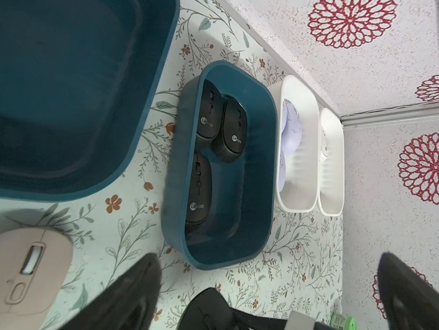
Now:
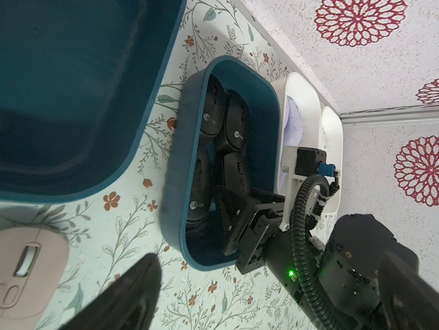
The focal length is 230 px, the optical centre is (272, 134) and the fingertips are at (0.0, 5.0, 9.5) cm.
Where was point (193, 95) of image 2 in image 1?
[190, 100]
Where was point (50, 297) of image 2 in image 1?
[55, 296]
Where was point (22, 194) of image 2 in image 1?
[27, 192]
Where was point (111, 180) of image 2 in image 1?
[112, 180]
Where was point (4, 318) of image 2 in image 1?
[11, 314]
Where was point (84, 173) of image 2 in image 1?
[87, 176]
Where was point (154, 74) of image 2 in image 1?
[150, 79]
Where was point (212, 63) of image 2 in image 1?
[207, 68]
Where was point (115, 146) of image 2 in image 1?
[115, 148]
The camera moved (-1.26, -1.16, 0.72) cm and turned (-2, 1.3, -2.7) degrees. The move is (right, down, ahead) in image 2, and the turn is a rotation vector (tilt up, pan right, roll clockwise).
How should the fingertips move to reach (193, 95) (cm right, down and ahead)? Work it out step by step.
In image 1: (190, 100)
Lens distortion: small
With the camera's turn undone = (190, 100) rotated by (2, -1.3, 2.7) degrees = (185, 87)
Parallax in x = 185 − 193 = -8 px, too small to triangulate
Depth ≈ 28.3 cm
Right of the camera ≈ -9.7 cm
Down from the camera ≈ -4.4 cm
Offset = (right, down, depth) − fingertips = (-9.7, -4.4, 28.3) − (0.0, 5.0, 9.5) = (-9.7, -9.4, 18.8) cm
Is that point where the fingertips would close? no
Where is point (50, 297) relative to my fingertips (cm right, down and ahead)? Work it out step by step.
In image 1: (55, 296)
Lens distortion: small
With the camera's turn undone = (55, 296) rotated by (2, -1.3, 2.7) degrees = (43, 277)
Parallax in y = 277 − 297 = -20 px
Pixels from centre = 277 − 134 = 143 px
Depth = (focal length × move down − pixels from centre × move ahead) / parallax = (230 × (-1.16) − 143 × 0.72) / (-20) = (-266.8 − 102.96) / (-20) = -369.76 / (-20) = 18.5 cm
Right of the camera ≈ -17.9 cm
Down from the camera ≈ 12.4 cm
Offset = (right, down, depth) − fingertips = (-17.9, 12.4, 18.5) − (0.0, 5.0, 9.5) = (-17.9, 7.4, 9.0) cm
Is that point where the fingertips would close? no
